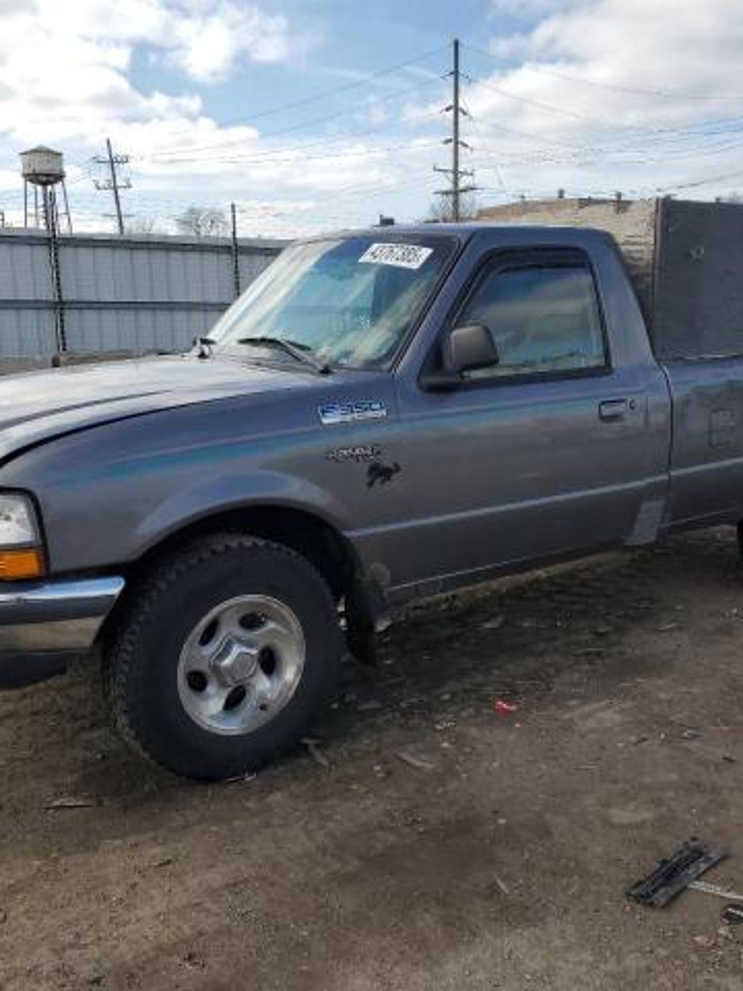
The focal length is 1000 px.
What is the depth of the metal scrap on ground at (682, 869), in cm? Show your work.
Edge pixels: (638, 904), (710, 844)
Actual size ≈ 28.1 cm
Apparent size = √((710 - 638)² + (904 - 844)²) = 94 px
Distance from the camera = focal length × actual size / apparent size = 1000 × 28.1 / 94 = 298.9 cm
